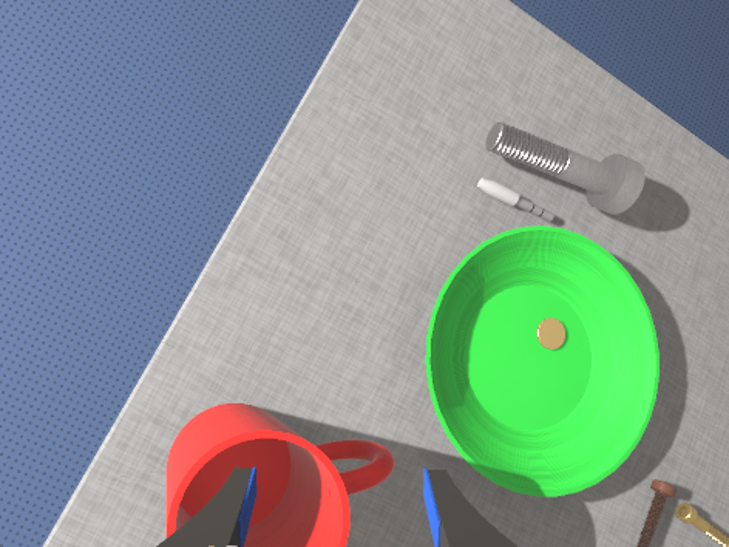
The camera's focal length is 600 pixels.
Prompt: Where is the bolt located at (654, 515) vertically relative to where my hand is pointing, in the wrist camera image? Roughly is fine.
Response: 0.16 m down

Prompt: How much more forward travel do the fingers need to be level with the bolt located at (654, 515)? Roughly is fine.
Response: About 0.22 m

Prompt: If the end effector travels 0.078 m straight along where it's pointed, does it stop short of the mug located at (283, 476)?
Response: Yes

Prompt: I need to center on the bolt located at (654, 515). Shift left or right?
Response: Right

